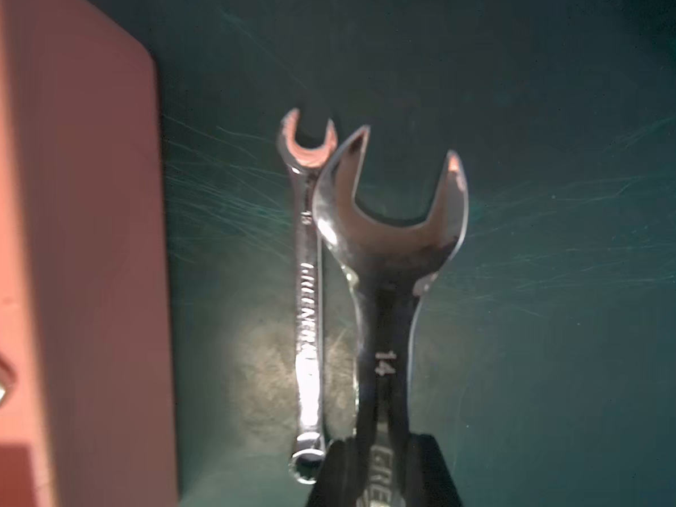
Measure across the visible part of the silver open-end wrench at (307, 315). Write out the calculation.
Real span ≈ 15.4 cm
Endpoints: (307, 149), (307, 484)
Span in the image = 484 - 149 = 335 px
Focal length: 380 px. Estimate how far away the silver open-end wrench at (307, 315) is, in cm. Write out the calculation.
Depth = focal length × real span / span in the image = 380 × 15.4 / 335 = 17.5 cm
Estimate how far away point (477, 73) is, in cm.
16.6
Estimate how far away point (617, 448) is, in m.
0.20
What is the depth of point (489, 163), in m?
0.17
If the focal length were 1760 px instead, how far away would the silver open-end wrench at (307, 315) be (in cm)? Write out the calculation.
Depth = focal length × real span / span in the image = 1760 × 15.4 / 335 = 80.9 cm
